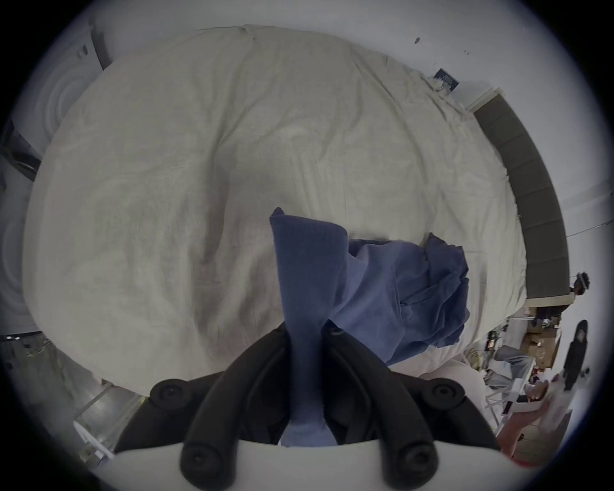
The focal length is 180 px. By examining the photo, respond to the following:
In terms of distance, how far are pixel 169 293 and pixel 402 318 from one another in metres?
0.31

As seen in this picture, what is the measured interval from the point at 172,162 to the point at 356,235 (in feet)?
0.92

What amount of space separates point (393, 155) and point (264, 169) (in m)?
0.24

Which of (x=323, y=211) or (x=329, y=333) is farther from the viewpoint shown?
(x=323, y=211)

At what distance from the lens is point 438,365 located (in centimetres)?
26.4

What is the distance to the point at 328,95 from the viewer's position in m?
0.28

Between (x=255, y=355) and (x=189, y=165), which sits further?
(x=189, y=165)

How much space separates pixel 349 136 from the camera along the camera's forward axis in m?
0.27

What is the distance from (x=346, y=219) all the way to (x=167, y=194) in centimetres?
24.4

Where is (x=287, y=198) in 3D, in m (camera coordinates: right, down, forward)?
(-0.024, -0.060, 0.224)

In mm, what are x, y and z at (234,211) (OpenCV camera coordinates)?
(-87, -41, 206)

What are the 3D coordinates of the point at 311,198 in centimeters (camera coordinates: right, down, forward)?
(0.5, -6.2, 23.2)

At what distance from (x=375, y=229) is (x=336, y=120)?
0.666 feet

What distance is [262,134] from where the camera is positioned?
228 mm

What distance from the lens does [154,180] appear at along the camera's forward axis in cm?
18.3

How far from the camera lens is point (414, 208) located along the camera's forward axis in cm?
28.0

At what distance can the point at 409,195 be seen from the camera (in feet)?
0.92

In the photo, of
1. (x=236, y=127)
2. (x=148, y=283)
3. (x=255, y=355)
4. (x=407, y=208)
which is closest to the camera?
(x=255, y=355)

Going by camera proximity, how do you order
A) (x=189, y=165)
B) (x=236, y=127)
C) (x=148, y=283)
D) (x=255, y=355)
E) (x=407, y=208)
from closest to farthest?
1. (x=255, y=355)
2. (x=148, y=283)
3. (x=189, y=165)
4. (x=236, y=127)
5. (x=407, y=208)

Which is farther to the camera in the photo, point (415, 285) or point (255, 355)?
point (415, 285)

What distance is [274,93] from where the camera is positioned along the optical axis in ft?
0.81

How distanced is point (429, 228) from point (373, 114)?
0.26m

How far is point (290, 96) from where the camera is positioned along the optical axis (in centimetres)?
25.4
